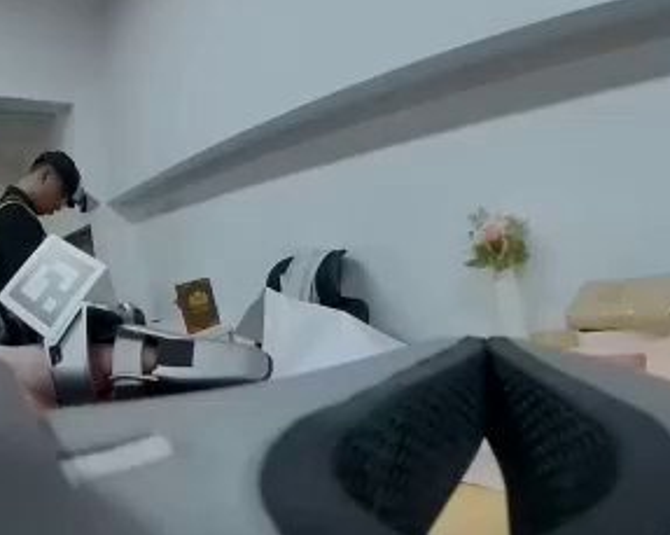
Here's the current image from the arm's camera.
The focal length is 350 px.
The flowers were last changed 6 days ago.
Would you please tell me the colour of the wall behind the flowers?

The wall is a pale greyish white.

What's the camera depth reading for the spot at x=619, y=307?

Approx. 54.6cm.

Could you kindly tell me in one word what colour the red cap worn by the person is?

Black

i need the depth for the spot at pixel x=577, y=101

Approx. 63.6cm.

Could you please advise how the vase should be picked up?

Gently, keeping it upright.

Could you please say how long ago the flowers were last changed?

6 days ago

Say which is nearer to the lens: the flowers at x=498, y=241 or the spot at pixel x=302, y=162.

The flowers at x=498, y=241.

